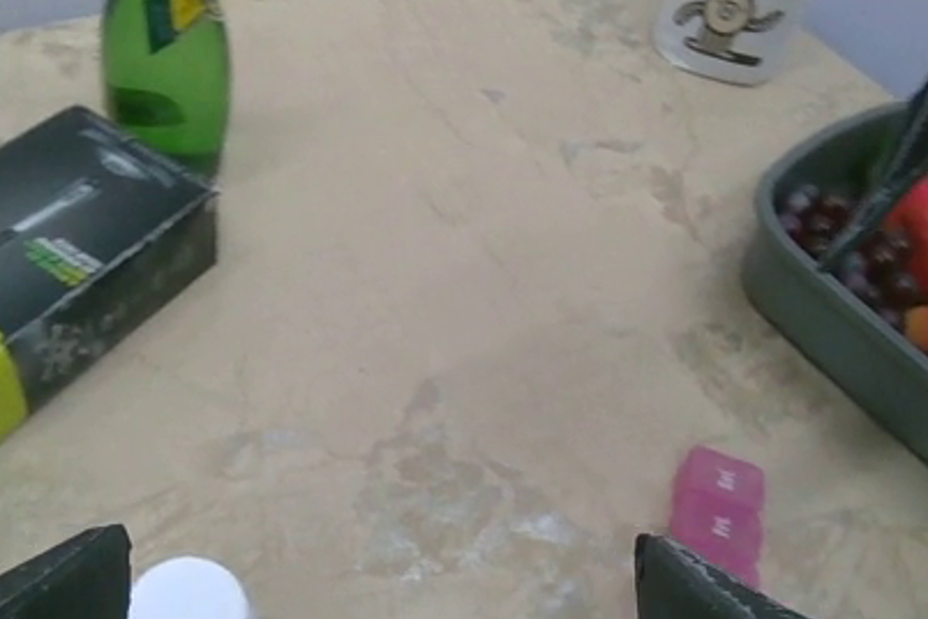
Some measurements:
Prompt: Suppose the right side of the image were blacked out. Would the green-lidded bottle seen at (165, 38) be hidden?
A) no
B) yes
Response: A

Prompt: Which way does the green-lidded bottle seen at (165, 38) travel if it's shoved outward, away from the photo's middle, right or left?
A) left
B) right
Response: A

